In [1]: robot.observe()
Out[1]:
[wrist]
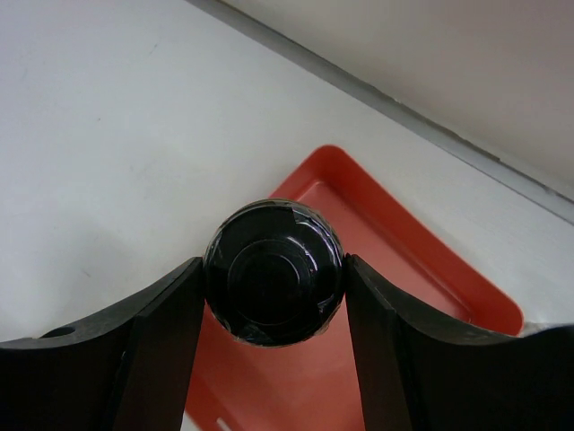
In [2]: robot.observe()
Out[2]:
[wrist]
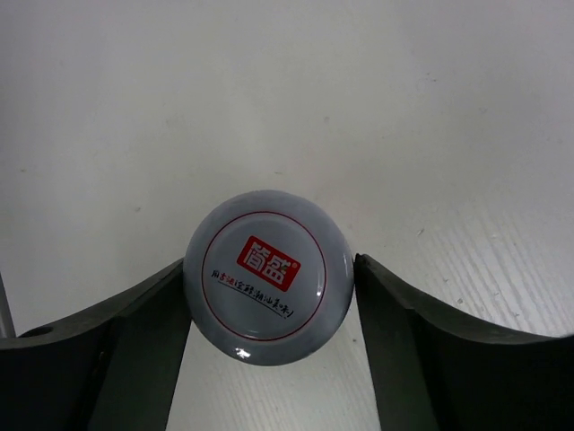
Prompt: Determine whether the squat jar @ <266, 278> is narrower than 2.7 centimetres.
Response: no

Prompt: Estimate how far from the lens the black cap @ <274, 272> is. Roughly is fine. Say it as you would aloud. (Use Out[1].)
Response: thirteen centimetres

